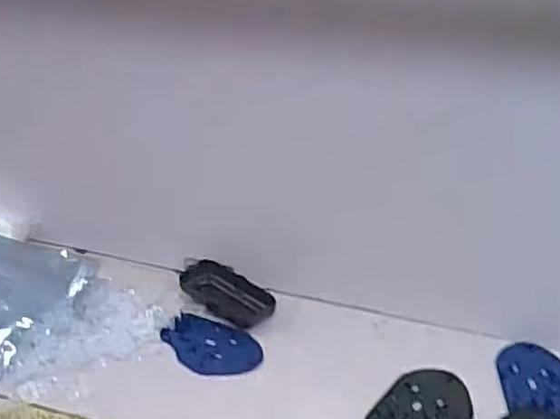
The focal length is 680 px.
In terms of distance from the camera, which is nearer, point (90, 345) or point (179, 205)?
point (90, 345)

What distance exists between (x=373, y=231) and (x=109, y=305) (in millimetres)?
323

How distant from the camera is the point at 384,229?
0.827 meters

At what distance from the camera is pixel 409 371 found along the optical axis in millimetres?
665

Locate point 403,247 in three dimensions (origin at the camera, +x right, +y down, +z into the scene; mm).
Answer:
(145, 48, 827)

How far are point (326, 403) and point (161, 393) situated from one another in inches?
6.04

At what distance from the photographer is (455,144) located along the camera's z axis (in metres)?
0.728

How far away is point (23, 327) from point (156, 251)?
1.090ft

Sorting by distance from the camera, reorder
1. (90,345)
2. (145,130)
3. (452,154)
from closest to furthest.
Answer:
(90,345) → (452,154) → (145,130)

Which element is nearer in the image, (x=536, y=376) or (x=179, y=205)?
(x=536, y=376)

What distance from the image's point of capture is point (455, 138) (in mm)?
724

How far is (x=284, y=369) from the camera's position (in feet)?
2.159

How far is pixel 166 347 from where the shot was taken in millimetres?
683

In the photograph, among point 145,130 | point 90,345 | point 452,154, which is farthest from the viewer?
point 145,130

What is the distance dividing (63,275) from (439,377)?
40.7 centimetres

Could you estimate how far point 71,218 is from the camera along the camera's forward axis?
974mm

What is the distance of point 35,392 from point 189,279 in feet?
0.711

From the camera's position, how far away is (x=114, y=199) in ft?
3.186

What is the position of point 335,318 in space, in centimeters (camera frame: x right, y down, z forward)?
(5.9, 11.8, 73.5)

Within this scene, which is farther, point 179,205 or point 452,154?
point 179,205

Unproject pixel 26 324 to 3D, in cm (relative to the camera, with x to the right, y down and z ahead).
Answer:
(-25.2, 11.4, 65.5)

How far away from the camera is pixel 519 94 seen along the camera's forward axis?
66.2 centimetres

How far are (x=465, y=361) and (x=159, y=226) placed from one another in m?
0.460
